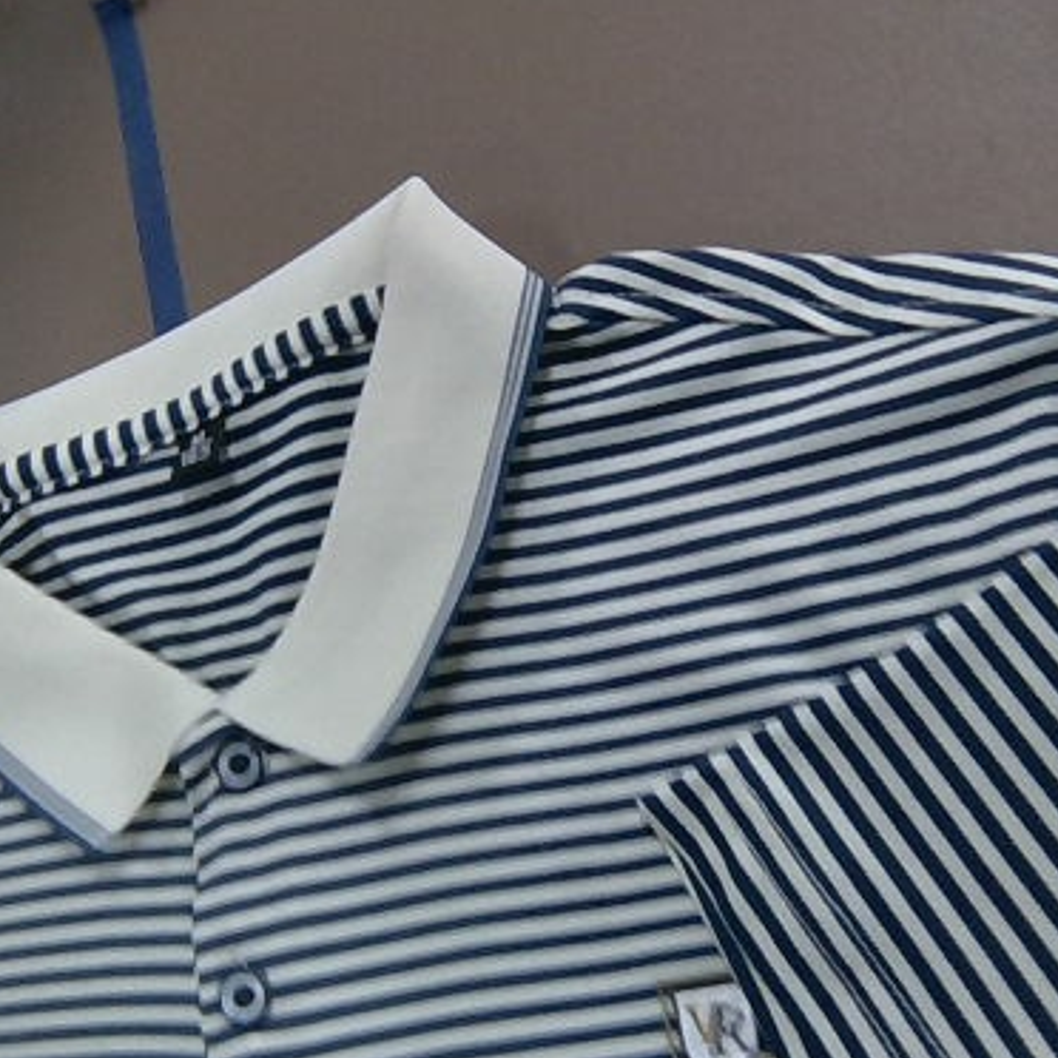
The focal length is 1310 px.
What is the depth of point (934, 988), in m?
0.234
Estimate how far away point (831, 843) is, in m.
0.246
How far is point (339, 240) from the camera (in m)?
0.305
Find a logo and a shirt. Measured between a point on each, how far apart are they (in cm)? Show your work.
Logo: pixel (715, 1042), depth ~ 24.9 cm
Shirt: pixel (695, 760), depth ~ 25.9 cm
Offset across the image ~ 5.2 cm
Depth offset = 25.9 - 24.9 = 1.0 cm
Total distance = sqrt(offset across the image**2 + depth offset**2) = sqrt(5.2**2 + 1.0**2) = 5.3 cm
